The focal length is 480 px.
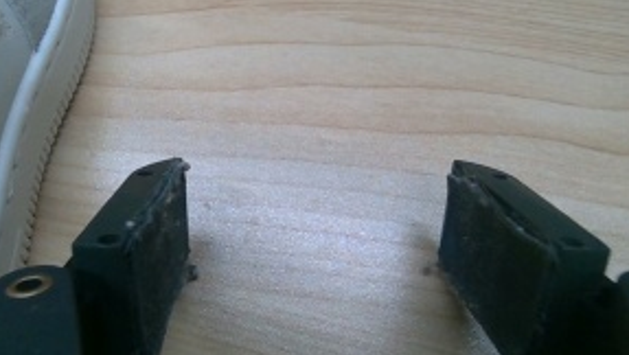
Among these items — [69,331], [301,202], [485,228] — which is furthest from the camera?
[301,202]

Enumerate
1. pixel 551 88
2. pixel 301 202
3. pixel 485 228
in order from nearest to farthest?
1. pixel 485 228
2. pixel 301 202
3. pixel 551 88

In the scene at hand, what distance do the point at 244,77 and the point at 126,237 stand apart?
7.7 centimetres

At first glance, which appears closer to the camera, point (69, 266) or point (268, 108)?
point (69, 266)

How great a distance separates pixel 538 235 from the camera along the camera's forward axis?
70 mm

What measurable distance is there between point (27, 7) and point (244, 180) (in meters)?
0.063

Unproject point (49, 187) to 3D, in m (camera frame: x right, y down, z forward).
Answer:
(-0.064, 0.002, 0.110)

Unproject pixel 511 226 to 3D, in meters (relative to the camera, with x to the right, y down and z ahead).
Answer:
(0.030, 0.008, 0.075)

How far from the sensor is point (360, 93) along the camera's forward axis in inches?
5.18

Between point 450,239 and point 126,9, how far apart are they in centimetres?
11.4

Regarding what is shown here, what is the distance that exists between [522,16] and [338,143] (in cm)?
7.6

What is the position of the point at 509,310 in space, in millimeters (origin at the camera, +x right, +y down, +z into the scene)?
(30, 20, 75)

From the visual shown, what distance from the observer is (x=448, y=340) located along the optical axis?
101 mm

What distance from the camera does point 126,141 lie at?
4.66 inches

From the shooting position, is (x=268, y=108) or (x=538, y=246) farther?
(x=268, y=108)

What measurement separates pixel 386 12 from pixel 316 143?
0.054 metres

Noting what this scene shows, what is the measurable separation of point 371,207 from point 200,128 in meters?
0.048

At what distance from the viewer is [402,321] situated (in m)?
0.102

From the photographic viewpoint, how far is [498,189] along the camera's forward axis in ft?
0.273

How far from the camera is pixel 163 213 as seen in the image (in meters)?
0.077

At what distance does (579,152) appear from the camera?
0.127 meters

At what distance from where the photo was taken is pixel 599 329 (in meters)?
0.066

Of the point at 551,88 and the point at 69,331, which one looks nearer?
the point at 69,331
